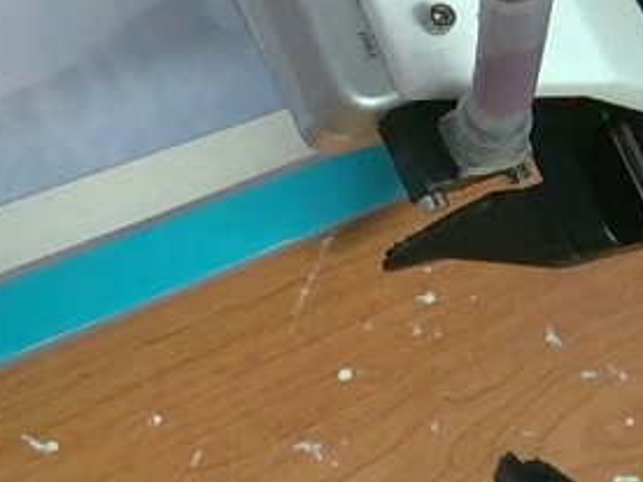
Input: In this picture, how far from the camera is the spot at pixel column 234, row 422? Use a full sentence.
Output: The picture puts the spot at pixel column 234, row 422 at a depth of 0.274 m.
Input: In this picture, how far from the camera is the spot at pixel column 541, row 362? Use a full sentence.
Output: The picture puts the spot at pixel column 541, row 362 at a depth of 0.326 m.
Input: In this picture, how far from the camera is the spot at pixel column 588, row 275? Use a full sentence.
Output: The picture puts the spot at pixel column 588, row 275 at a depth of 0.344 m.
Input: In this picture, how far from the camera is the spot at pixel column 138, row 40? Use a full sentence.
Output: The picture puts the spot at pixel column 138, row 40 at a depth of 0.292 m.
Input: In this picture, how far from the camera is the spot at pixel column 5, row 376? Use a full sentence.
Output: The picture puts the spot at pixel column 5, row 376 at a depth of 0.250 m.
Input: In this picture, how far from the camera is the spot at pixel column 157, row 173? Use a full sentence.
Output: The picture puts the spot at pixel column 157, row 173 at a depth of 0.283 m.
Input: does the camera sit more than 0.1 m from the spot at pixel column 467, row 324
True or false?
Output: True.
Input: Measure the spot at pixel column 588, row 275 to the spot at pixel column 138, row 40, straight line. Use a full sentence.
Output: Between the spot at pixel column 588, row 275 and the spot at pixel column 138, row 40, the distance is 0.180 m.
